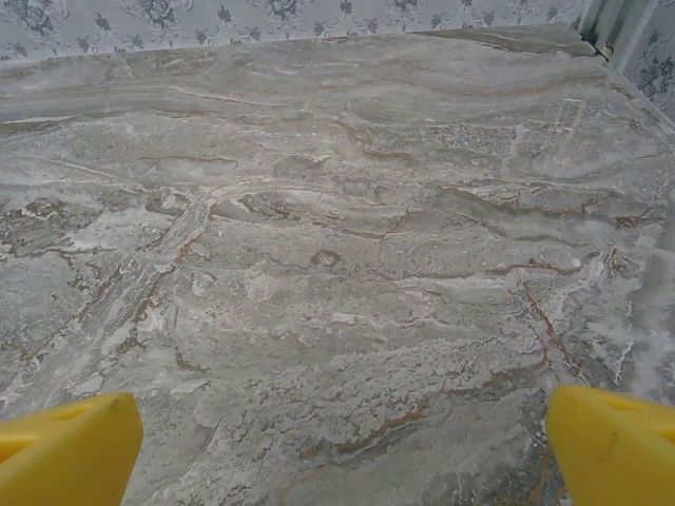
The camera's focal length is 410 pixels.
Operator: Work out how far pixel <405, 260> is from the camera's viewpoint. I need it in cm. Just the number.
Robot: 20.8
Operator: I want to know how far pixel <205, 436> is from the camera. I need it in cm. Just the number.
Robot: 15.7
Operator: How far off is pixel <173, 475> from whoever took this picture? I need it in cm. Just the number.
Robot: 14.8
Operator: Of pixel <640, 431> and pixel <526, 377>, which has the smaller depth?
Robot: pixel <640, 431>
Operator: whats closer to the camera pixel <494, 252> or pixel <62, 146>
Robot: pixel <494, 252>
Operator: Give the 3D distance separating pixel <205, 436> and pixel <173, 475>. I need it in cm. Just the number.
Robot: 1.6
